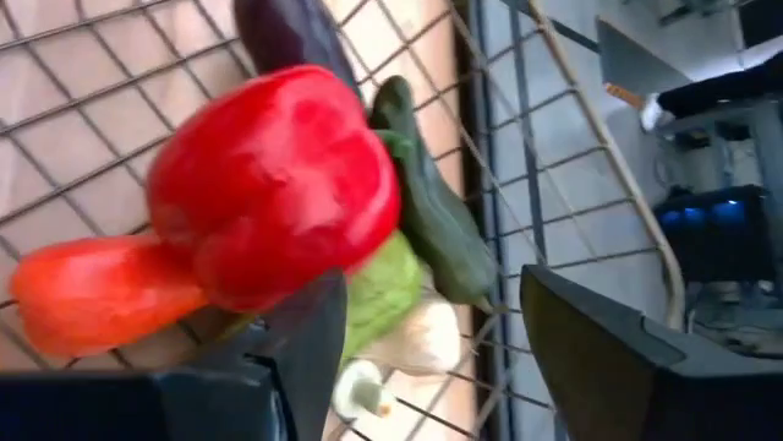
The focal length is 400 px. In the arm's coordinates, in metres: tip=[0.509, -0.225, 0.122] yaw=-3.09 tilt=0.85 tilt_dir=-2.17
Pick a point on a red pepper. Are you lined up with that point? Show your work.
Red pepper: pixel (273, 191)
Going straight down, the gripper lands at: (278, 310)
Error right in the image: about -0.037 m
Error up in the image: about 0.029 m
Image right, in the arm's axes = (cos(yaw), sin(yaw)) = (cos(-3.09), sin(-3.09)) = (-0.999, -0.052)
Image up, in the arm's axes = (-sin(yaw), cos(yaw)) = (0.052, -0.999)
Move = error right * image right + error up * image up = -0.037 * (-0.999, -0.052) + 0.029 * (0.052, -0.999) = (0.038, -0.027) m
Goal = tip + move = (0.509, -0.225) + (0.038, -0.027) = (0.547, -0.252) m
Length of the move = sqrt(0.038^2 + (-0.027)^2) = 0.047 m
Lined up (within 0.02 m)? 0.047 >= 0.02, so no
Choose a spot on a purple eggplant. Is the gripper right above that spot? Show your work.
Purple eggplant: pixel (286, 28)
Going straight down, the gripper lands at: (278, 310)
Error right in the image: about -0.030 m (as if seen from straight overhead; perspective puts the point's pixel right of the landing spot)
Error up in the image: about 0.110 m
Image right, in the arm's axes = (cos(yaw), sin(yaw)) = (cos(-3.09), sin(-3.09)) = (-0.999, -0.052)
Image up, in the arm's axes = (-sin(yaw), cos(yaw)) = (0.052, -0.999)
Move = error right * image right + error up * image up = -0.030 * (-0.999, -0.052) + 0.110 * (0.052, -0.999) = (0.036, -0.108) m
Goal = tip + move = (0.509, -0.225) + (0.036, -0.108) = (0.545, -0.333) m
Length of the move = sqrt(0.036^2 + (-0.108)^2) = 0.114 m
Lined up (within 0.02 m)? 0.114 >= 0.02, so no
